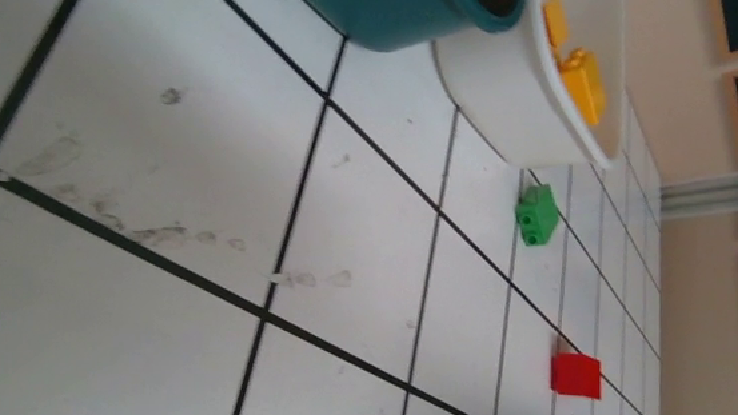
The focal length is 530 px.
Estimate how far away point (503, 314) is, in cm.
34.9
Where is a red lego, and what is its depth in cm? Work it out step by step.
Pixel: (577, 372)
Edge pixels: (551, 373), (599, 377)
Size in the image = √((599 − 551)² + (377 − 373)²) = 48 px
Actual size ≈ 3.8 cm
Distance from the camera = focal length × actual size ÷ size in the image = 530 × 3.8 ÷ 48 = 42.0 cm
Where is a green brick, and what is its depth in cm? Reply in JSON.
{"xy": [535, 210], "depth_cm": 36.9}
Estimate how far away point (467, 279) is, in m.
0.315
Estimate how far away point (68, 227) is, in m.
0.143
